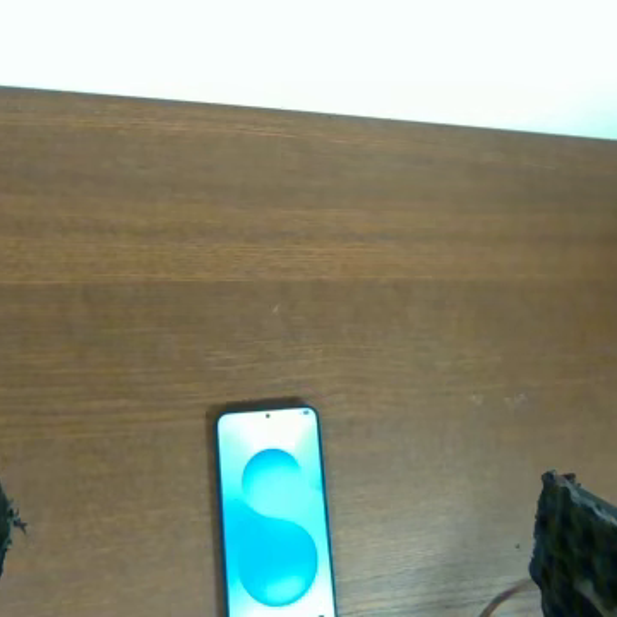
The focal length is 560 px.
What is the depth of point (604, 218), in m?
0.544
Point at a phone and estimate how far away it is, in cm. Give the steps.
Location: (275, 528)
Edge pixels: (222, 518), (326, 510)
Apparent size = √((326 − 222)² + (518 − 510)²) = 104 px
Actual size ≈ 7.3 cm
Distance = focal length × actual size / apparent size = 560 × 7.3 / 104 = 39.3 cm
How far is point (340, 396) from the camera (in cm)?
42.5
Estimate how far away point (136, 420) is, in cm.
38.0
